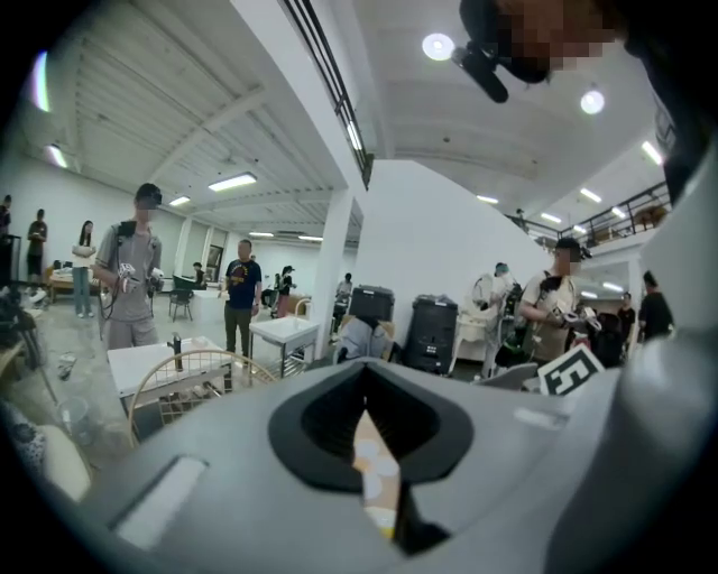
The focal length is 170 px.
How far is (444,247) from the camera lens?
2.696m

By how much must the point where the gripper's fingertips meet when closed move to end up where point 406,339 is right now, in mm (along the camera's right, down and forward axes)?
(635, 758, 2071)

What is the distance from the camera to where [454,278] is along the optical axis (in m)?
2.625

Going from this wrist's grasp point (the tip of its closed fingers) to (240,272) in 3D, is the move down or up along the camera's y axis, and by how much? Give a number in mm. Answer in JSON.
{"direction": "up", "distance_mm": 143}

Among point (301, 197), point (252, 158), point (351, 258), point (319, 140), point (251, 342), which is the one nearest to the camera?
point (319, 140)

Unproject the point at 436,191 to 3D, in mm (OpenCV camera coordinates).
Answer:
(1457, -1674, 2799)

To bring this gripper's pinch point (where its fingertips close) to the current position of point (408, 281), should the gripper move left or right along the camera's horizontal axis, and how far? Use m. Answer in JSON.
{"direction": "right", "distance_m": 0.824}

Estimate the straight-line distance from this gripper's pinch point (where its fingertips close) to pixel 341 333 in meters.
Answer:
1.312

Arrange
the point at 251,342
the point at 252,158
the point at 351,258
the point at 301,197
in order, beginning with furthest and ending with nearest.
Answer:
the point at 351,258 > the point at 301,197 > the point at 252,158 > the point at 251,342

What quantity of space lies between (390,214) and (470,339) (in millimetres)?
2469

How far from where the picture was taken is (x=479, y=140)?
3722 mm

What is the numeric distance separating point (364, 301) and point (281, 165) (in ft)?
7.631

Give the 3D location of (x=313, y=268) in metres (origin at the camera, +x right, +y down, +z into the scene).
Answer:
(-1.497, -0.371, 5.368)

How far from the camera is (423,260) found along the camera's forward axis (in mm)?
2751

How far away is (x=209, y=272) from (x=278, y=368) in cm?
511.1

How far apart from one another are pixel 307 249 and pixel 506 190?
8483 mm

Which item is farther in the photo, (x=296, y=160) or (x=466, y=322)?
(x=466, y=322)

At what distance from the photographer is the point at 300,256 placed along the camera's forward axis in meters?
5.508

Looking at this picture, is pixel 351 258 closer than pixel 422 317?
No

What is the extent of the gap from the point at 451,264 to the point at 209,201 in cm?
583.5

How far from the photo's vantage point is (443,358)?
1922 millimetres

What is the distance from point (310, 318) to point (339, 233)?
118.1 cm

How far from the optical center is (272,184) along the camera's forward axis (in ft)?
8.699

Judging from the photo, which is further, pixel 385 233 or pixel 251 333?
pixel 385 233

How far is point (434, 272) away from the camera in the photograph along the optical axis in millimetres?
2698

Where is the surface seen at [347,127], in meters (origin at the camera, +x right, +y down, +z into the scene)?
(-0.190, -2.363, 2.073)

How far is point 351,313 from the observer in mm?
2201
